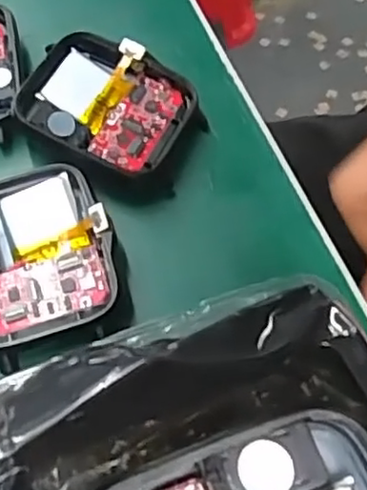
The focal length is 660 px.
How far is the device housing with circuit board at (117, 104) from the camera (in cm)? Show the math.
Edges: (43, 59), (174, 146)
Physical size: about 4.2 cm
Size in pixels = sqrt((174 - 43)^2 + (146 - 59)^2) = 157 px
Depth = focal length * physical size / size in pixels = 660 * 4.2 / 157 = 17.7 cm
